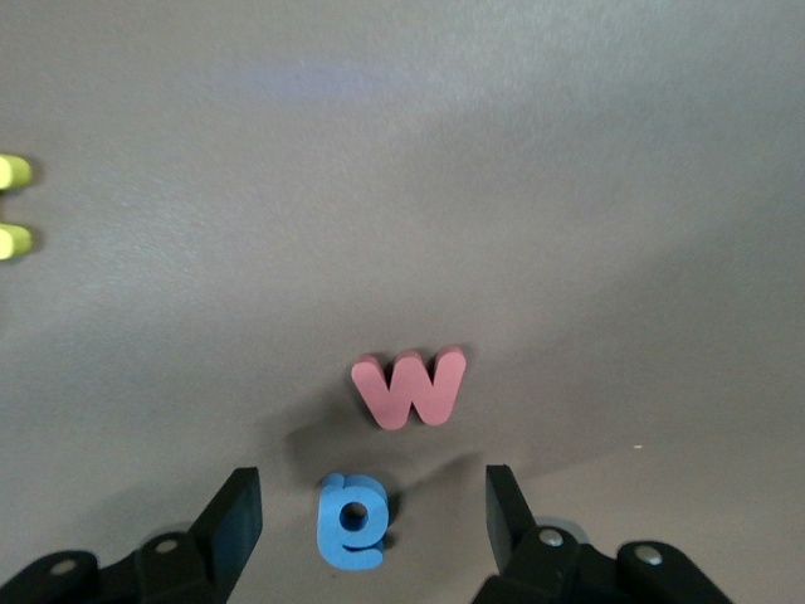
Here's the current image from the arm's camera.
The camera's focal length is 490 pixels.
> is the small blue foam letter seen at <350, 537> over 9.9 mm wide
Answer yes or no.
Yes.
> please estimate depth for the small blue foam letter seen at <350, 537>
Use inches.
Seen from the camera, the small blue foam letter seen at <350, 537> lies at a depth of 6.2 in.
